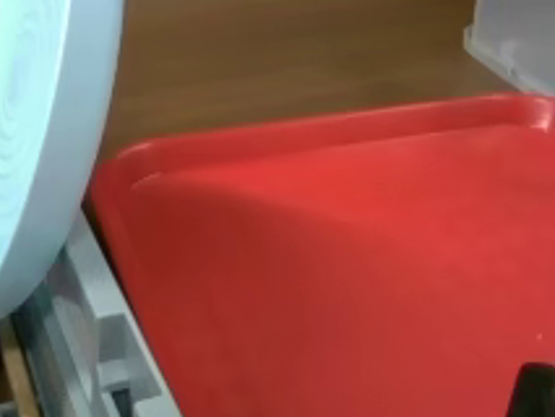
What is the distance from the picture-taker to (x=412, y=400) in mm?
344

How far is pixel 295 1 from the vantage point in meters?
0.674

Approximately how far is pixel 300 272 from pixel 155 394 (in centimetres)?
19.7

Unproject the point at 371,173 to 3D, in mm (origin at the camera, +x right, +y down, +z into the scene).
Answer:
(47, -20, 470)

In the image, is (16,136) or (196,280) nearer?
(16,136)

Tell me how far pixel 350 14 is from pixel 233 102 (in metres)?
0.174

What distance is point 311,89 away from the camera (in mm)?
553

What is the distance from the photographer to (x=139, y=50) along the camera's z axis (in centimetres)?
58.3

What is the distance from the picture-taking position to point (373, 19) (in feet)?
2.162

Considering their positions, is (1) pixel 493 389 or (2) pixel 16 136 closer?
(2) pixel 16 136

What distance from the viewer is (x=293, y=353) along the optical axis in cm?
35.7

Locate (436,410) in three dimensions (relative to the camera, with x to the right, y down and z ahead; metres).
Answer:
(0.056, 0.073, 0.341)

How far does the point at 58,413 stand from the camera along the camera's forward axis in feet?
0.922

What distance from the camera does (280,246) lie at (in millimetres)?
411

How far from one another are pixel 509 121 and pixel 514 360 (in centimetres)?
19.9

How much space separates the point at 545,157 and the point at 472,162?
1.69 inches

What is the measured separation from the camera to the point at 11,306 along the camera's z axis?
0.796 ft

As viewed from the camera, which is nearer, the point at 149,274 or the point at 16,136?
the point at 16,136

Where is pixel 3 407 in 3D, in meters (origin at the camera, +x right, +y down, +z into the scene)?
(-0.096, 0.071, 0.294)

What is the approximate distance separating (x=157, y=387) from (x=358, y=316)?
18.6cm

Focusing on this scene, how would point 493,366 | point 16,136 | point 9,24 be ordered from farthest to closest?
point 493,366 > point 9,24 > point 16,136

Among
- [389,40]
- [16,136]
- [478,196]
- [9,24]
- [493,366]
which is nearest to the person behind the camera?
[16,136]

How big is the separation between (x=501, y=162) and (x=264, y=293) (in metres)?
0.178
